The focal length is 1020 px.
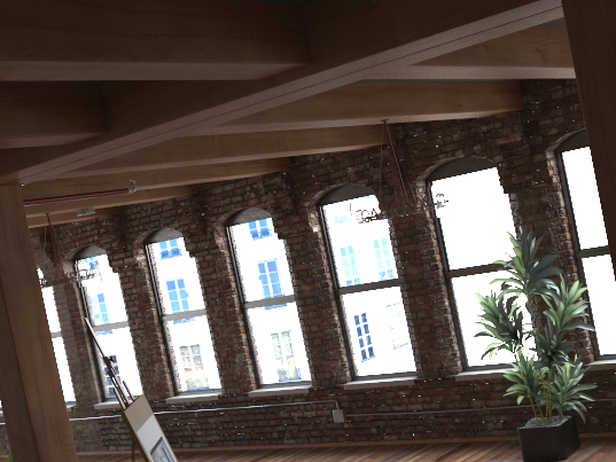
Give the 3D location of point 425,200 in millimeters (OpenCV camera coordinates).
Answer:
(862, -227, 7447)

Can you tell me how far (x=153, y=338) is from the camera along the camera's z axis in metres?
13.1

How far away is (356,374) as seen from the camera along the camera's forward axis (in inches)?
443

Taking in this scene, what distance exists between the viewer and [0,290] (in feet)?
21.8

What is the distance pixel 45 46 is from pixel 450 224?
7.13 metres

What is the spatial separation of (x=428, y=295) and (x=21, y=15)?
729cm

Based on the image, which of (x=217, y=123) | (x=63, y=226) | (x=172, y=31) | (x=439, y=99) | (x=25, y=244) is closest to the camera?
(x=172, y=31)

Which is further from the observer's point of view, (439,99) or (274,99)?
(439,99)

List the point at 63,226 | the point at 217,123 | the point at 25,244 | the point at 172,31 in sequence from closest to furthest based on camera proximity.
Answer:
1. the point at 172,31
2. the point at 217,123
3. the point at 25,244
4. the point at 63,226

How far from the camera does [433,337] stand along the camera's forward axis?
33.9ft

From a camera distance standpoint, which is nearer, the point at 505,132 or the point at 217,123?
the point at 217,123

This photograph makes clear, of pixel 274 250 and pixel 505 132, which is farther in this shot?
pixel 274 250

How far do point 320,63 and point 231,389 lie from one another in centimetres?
816

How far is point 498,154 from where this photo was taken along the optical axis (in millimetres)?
9562

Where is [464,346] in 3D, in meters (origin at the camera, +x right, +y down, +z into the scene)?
(1.60, 1.19, 10.30)

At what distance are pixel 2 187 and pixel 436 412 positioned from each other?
17.6 feet

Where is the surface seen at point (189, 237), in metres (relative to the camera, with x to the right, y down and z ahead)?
(-1.41, 0.09, 12.27)

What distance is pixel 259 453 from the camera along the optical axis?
38.8ft

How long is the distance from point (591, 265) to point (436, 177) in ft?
6.06

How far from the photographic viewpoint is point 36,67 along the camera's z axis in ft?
11.8

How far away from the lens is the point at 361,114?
291 inches

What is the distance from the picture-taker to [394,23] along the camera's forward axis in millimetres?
4349

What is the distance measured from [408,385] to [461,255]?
151cm
